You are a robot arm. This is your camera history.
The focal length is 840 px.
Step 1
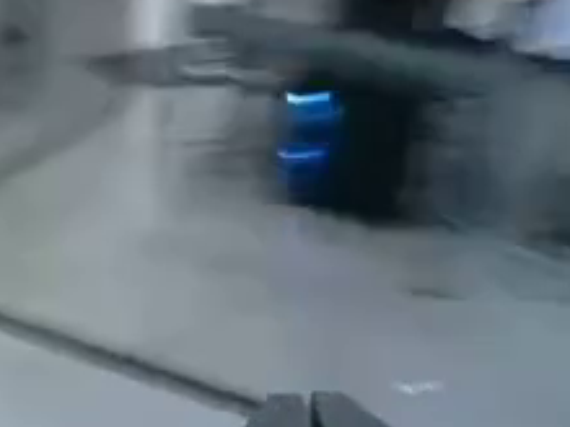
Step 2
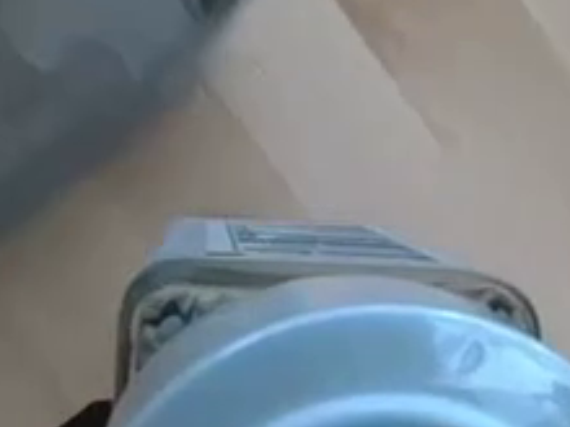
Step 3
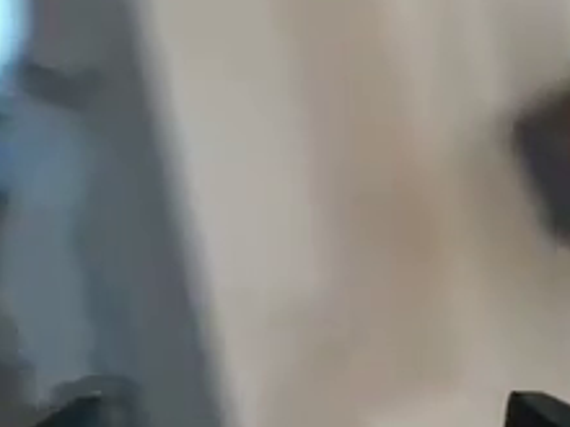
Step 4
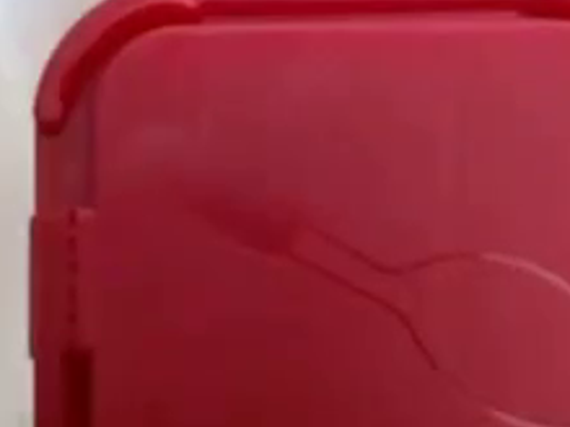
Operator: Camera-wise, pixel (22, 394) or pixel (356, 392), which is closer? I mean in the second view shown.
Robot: Pixel (356, 392).
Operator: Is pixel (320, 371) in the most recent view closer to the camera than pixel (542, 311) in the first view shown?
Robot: Yes.
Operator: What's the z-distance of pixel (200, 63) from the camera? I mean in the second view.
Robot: 0.27m.
